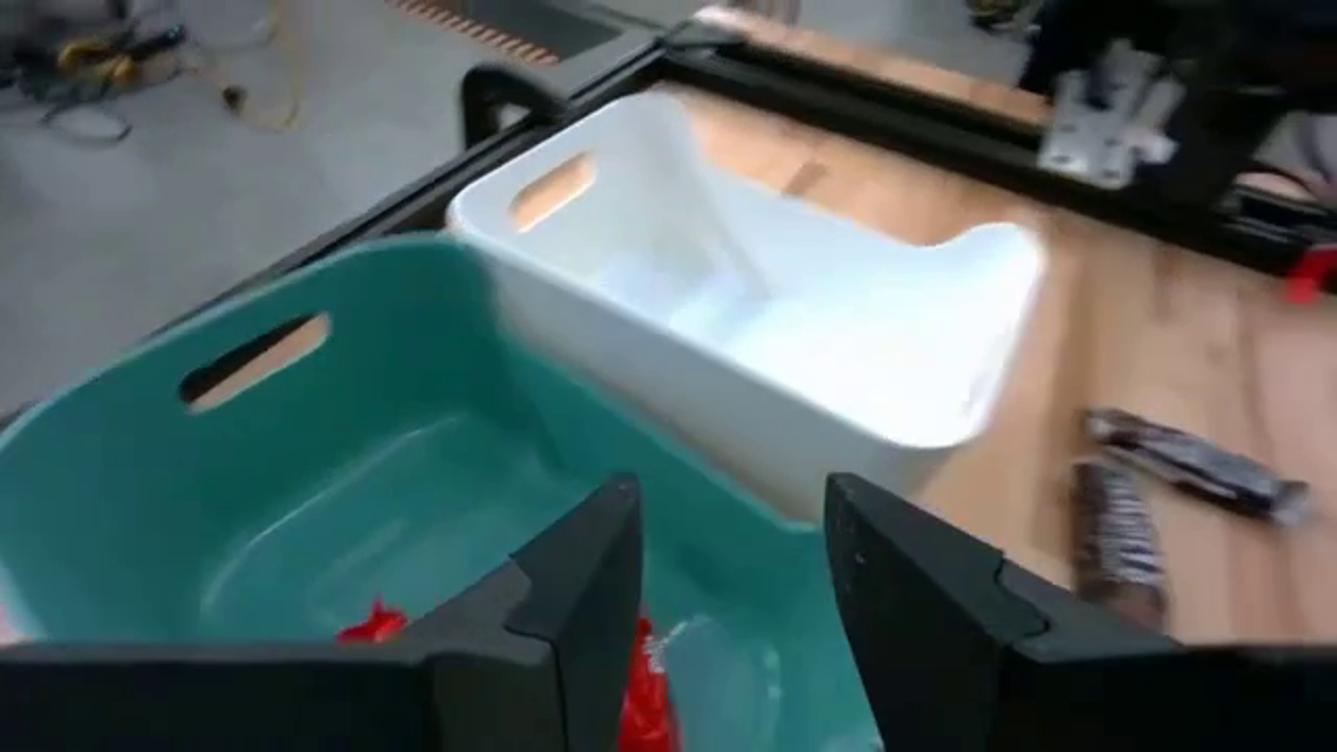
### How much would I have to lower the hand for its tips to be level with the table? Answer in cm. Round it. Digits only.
13

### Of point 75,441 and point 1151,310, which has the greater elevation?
point 75,441

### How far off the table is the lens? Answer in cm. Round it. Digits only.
22

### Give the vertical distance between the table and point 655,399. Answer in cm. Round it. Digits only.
6

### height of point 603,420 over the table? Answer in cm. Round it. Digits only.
4

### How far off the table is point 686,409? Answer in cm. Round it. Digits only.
6

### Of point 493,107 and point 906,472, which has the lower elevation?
point 493,107

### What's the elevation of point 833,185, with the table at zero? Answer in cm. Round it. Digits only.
0

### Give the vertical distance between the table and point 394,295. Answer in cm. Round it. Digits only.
6

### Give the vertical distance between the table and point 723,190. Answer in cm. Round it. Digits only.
5

